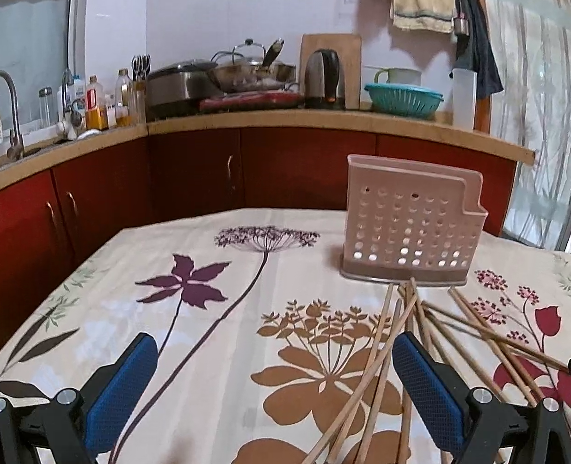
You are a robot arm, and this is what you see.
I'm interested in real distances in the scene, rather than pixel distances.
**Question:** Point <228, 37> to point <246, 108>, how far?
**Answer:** 68.0 cm

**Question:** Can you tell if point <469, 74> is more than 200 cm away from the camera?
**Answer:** no

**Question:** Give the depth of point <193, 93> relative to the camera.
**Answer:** 96.9 cm

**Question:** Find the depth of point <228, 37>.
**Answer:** 115.0 cm

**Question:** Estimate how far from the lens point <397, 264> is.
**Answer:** 33.6 cm

